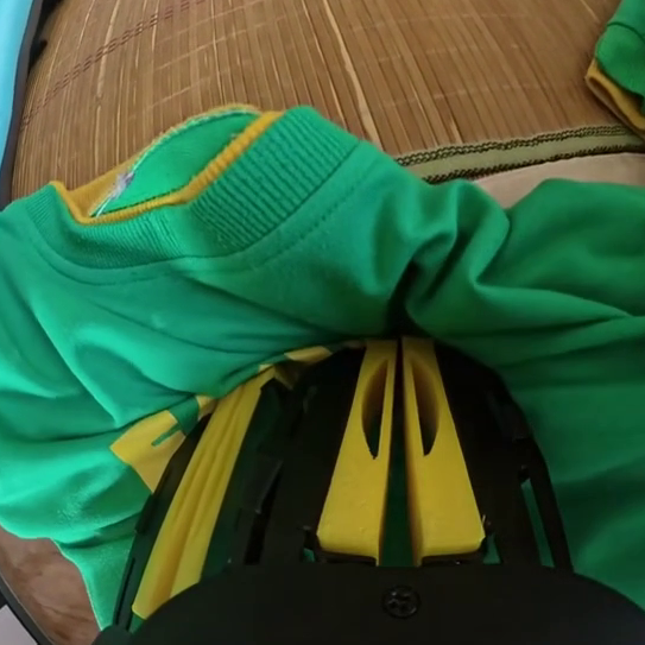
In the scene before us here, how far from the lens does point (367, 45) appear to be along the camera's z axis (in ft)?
0.555

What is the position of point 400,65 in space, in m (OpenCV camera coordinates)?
(0.038, -0.156, 0.165)

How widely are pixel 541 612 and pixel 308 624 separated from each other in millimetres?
38

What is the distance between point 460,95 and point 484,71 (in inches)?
1.11

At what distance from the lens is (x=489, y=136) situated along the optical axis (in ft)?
0.512

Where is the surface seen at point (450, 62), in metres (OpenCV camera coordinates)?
(0.068, -0.163, 0.160)

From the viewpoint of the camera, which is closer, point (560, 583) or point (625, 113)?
point (560, 583)

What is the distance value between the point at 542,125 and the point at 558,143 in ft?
0.049

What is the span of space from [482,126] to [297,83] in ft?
0.371

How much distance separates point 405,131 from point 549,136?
0.087 m

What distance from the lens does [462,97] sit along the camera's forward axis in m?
0.158

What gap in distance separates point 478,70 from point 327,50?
0.095 metres

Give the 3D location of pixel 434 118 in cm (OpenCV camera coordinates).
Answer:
(5.7, -11.7, 16.2)

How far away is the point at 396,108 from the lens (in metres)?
0.165

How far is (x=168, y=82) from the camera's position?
196mm

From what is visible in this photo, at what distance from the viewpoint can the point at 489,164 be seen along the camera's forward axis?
0.155 m

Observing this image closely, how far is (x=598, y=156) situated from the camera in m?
0.142

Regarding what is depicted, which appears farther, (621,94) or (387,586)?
(621,94)

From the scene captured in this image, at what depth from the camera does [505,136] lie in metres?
0.154

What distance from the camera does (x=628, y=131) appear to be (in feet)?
0.446

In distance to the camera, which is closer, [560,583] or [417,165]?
[560,583]
